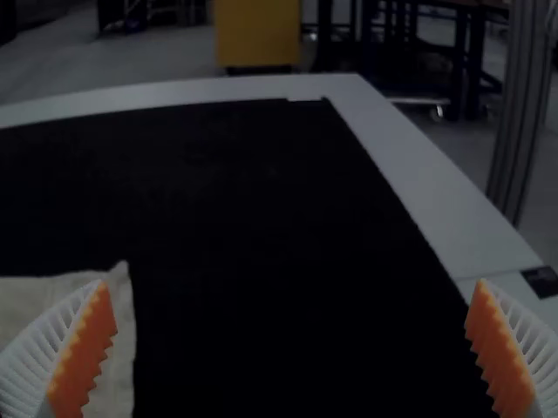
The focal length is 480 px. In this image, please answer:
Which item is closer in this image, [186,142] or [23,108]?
[186,142]

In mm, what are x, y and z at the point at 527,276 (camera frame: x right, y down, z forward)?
(242, 57, 420)

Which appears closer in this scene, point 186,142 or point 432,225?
point 432,225

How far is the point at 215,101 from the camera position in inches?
34.76

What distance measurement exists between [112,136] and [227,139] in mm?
205

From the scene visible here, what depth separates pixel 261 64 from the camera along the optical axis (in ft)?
10.765

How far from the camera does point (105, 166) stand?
25.02 inches

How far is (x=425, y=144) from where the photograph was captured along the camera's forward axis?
710mm

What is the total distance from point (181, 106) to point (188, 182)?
1.076 ft

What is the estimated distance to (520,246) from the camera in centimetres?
46.7

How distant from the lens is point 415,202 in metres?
0.552

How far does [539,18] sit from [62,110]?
1.026m

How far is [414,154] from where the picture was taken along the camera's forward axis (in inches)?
26.73

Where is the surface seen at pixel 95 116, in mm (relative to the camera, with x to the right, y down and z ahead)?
(-363, -198, 836)

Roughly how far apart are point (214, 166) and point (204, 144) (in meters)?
0.079

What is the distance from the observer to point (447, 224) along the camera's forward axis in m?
0.508

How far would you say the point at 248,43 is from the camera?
3.192 metres

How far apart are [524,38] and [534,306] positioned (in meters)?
0.660

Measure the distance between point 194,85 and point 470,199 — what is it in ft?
2.232

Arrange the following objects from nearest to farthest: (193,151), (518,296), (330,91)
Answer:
1. (518,296)
2. (193,151)
3. (330,91)

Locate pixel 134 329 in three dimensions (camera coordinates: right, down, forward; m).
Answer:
(-0.121, 0.089, 0.361)

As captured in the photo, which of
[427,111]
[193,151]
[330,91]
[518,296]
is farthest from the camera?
[427,111]

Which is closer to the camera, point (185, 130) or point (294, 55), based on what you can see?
point (185, 130)
